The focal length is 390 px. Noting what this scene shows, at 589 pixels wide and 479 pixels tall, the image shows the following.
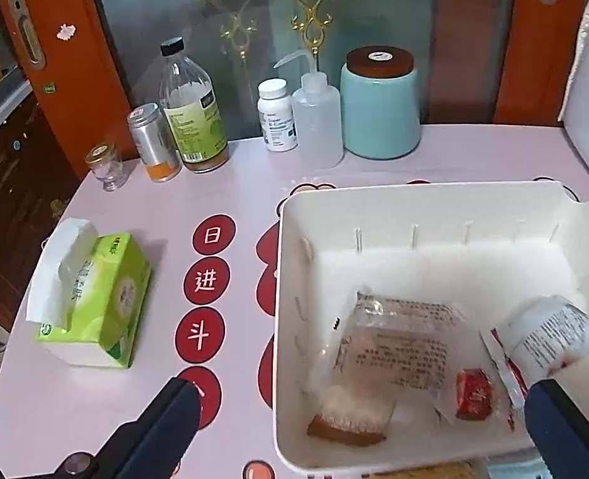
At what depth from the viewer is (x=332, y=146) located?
1.668 ft

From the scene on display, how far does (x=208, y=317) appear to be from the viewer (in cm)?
39.4

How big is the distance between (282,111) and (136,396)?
15.52 inches

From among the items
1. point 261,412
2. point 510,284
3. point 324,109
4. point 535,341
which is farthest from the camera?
point 324,109

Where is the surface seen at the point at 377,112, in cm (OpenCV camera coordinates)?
(10.0, -16.2, 46.4)

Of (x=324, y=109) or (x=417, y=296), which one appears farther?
(x=324, y=109)

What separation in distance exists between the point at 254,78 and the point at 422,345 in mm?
475

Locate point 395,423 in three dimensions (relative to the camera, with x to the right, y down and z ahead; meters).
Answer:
(0.080, 0.152, 0.286)

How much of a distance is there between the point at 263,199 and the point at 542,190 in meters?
0.33

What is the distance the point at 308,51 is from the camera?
526mm

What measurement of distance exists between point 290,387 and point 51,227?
4.878 feet

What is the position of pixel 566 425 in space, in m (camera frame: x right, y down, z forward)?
(0.065, 0.045, 0.069)

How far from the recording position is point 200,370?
354 millimetres

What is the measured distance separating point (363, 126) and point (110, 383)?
1.409 ft

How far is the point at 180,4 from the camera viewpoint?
475 mm

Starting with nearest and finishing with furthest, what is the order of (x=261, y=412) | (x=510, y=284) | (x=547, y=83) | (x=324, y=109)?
(x=261, y=412) → (x=510, y=284) → (x=324, y=109) → (x=547, y=83)

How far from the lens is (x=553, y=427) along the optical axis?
0.248ft

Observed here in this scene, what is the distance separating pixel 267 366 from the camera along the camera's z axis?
348 millimetres

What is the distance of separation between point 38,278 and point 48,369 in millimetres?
136

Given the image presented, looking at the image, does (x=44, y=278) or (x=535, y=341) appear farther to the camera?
(x=44, y=278)

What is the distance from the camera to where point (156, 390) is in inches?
13.64

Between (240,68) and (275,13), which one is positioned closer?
(275,13)

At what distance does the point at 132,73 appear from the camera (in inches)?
21.27
